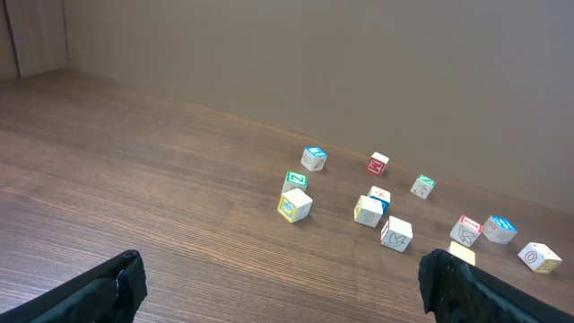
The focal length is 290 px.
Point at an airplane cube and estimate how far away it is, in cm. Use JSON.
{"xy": [397, 229], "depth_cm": 37.5}
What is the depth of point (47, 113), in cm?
45.5
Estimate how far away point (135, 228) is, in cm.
30.8
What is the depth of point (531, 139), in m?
0.574
